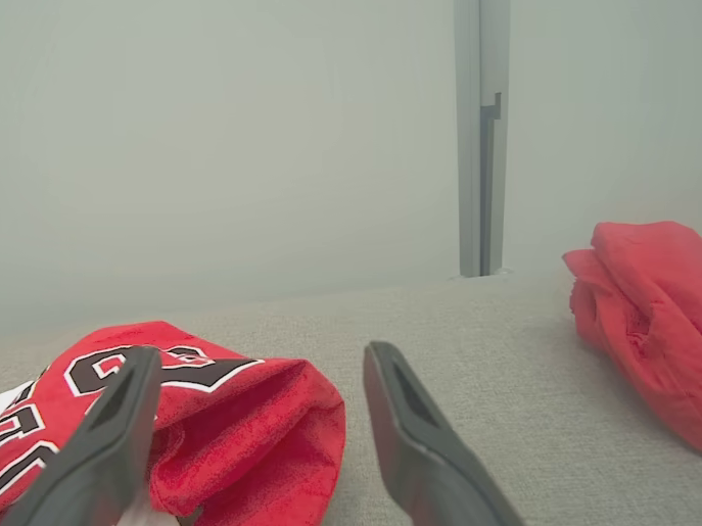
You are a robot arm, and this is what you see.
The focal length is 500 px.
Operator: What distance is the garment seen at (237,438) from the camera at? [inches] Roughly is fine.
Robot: Estimated at 9 inches.
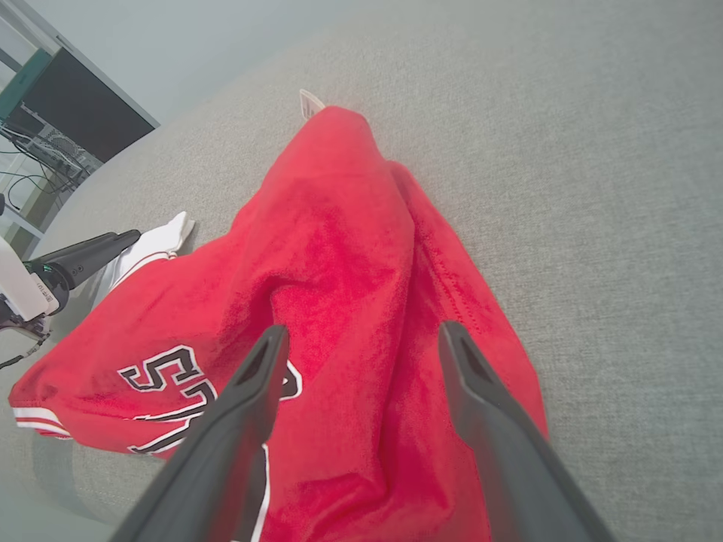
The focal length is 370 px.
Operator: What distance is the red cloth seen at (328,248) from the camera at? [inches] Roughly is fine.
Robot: Estimated at 7 inches.
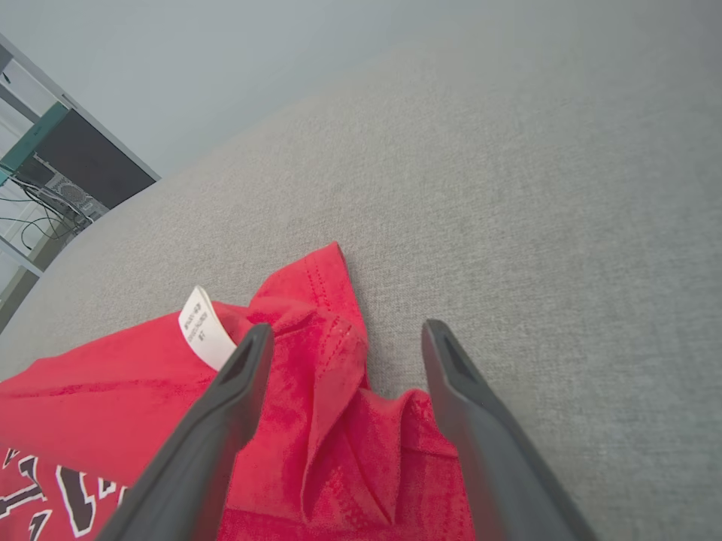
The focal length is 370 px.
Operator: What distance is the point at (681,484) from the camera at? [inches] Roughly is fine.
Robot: Estimated at 3 inches.
